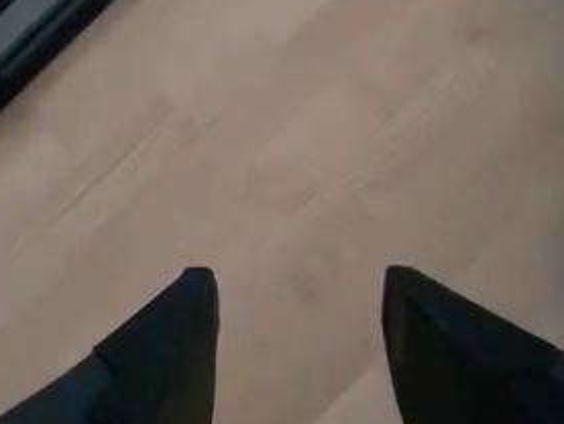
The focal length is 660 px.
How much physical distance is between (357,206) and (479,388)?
296 mm

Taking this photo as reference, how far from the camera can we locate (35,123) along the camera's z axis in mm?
445

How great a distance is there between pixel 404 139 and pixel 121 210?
6.94 inches

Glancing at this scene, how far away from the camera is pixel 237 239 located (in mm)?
381

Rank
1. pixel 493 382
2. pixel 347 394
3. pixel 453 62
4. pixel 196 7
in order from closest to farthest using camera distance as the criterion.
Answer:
pixel 493 382
pixel 347 394
pixel 453 62
pixel 196 7

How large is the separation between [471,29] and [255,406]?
0.245 meters

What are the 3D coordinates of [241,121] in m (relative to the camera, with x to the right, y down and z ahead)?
(-0.026, -0.056, 0.405)

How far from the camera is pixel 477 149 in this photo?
363 millimetres

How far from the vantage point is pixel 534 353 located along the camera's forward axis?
77 millimetres

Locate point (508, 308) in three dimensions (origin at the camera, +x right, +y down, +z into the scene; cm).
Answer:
(11.1, 4.7, 33.3)

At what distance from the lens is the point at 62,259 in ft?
1.331

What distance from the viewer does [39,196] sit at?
1.396ft

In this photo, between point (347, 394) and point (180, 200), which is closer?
point (347, 394)

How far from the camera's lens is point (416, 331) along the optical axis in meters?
0.092

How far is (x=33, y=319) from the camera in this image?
398 mm

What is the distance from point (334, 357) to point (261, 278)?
0.195ft

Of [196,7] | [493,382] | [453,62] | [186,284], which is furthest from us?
[196,7]

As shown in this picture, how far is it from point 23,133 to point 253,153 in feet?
0.561

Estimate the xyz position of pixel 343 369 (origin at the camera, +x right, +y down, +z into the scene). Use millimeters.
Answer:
(31, 81, 344)

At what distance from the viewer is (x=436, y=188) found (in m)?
0.362

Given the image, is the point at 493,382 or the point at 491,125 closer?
the point at 493,382
